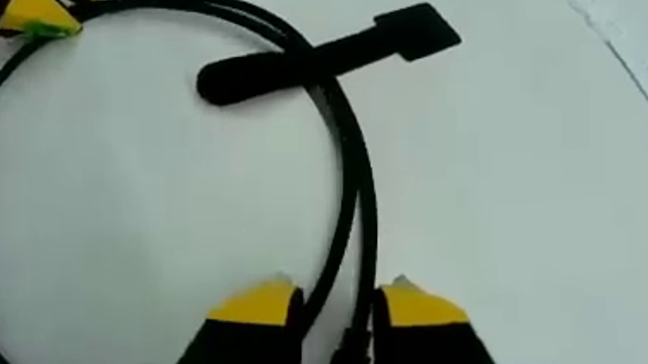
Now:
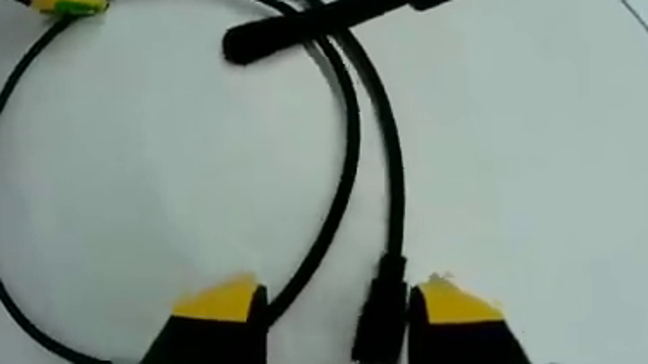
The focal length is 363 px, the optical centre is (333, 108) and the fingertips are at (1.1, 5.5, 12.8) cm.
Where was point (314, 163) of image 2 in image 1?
[293, 220]
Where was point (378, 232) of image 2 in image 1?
[349, 295]
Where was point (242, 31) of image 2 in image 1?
[218, 69]
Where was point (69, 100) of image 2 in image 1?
[38, 133]
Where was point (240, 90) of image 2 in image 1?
[216, 135]
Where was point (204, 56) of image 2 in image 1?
[179, 93]
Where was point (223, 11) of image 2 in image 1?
[201, 40]
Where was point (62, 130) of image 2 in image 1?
[30, 164]
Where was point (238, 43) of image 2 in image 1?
[216, 83]
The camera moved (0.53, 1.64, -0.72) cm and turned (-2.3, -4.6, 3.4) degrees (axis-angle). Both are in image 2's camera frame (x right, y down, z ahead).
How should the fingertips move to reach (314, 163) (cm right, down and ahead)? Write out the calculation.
Same point in image 1: (293, 220)
Lens distortion: too large to triangulate
Estimated depth ≈ 14.5 cm
Right of the camera = (x - centre x) × depth / focal length = (314 - 333) × 14.5 / 363 = -0.8 cm
Down from the camera = (y - centre y) × depth / focal length = (163 - 108) × 14.5 / 363 = 2.2 cm
From the fingertips = (right, down, depth) - fingertips = (-0.8, 2.2, 14.5) - (1.1, 5.5, 12.8) = (-1.9, -3.3, 1.7) cm
Would the fingertips close on that exact spot? no
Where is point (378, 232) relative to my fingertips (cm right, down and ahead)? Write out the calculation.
Same point in image 1: (349, 295)
Lens distortion: too large to triangulate
Estimated depth ≈ 13.3 cm
Right of the camera ≈ 1.7 cm
Down from the camera ≈ 4.7 cm
From the fingertips = (right, down, depth) - fingertips = (1.7, 4.7, 13.3) - (1.1, 5.5, 12.8) = (0.6, -0.8, 0.5) cm
Would the fingertips close on that exact spot? maybe
